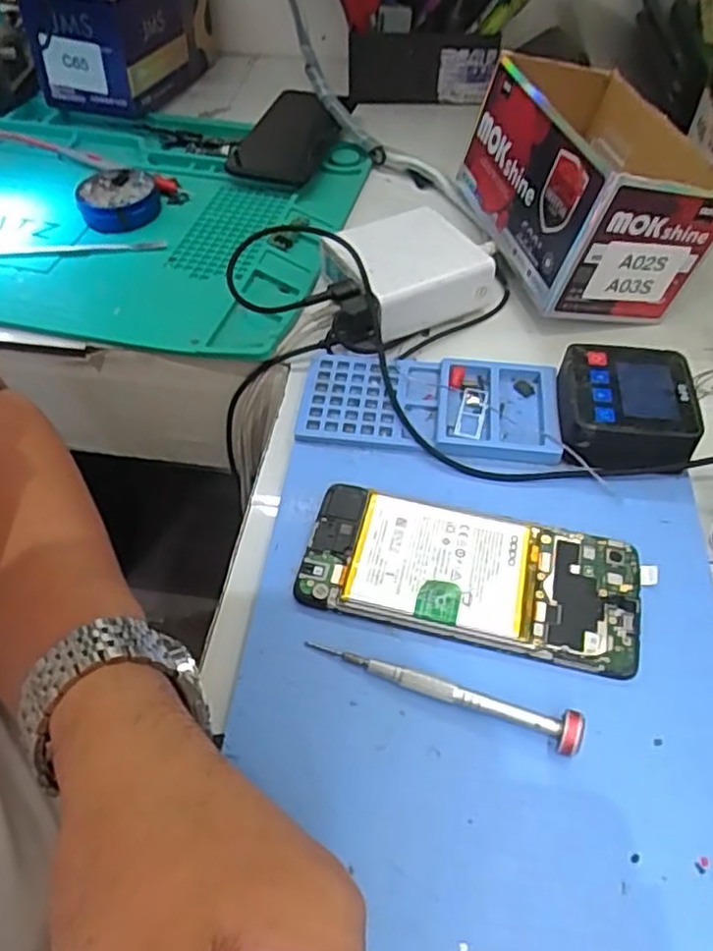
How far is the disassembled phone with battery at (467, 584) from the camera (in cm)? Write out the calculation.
Opposite edges: (310, 537), (641, 615)
True size across the line of sight ~ 16.6 cm
Apparent size = sqrt((641 - 310)**2 + (615 - 537)**2) = 340 px
Focal length ~ 690 px
Distance from the camera = focal length * true size / apparent size = 690 * 16.6 / 340 = 33.7 cm
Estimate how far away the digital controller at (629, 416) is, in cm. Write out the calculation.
Opposite edges: (557, 410), (701, 410)
True size across the line of sight ~ 8.1 cm
Apparent size = 701 - 557 = 144 px
Distance from the camera = focal length * true size / apparent size = 690 * 8.1 / 144 = 38.8 cm
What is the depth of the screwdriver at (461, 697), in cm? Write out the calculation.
Opposite edges: (305, 643), (575, 755)
True size across the line of sight ~ 12.6 cm
Apparent size = sqrt((575 - 305)**2 + (755 - 643)**2) = 292 px
Distance from the camera = focal length * true size / apparent size = 690 * 12.6 / 292 = 29.8 cm
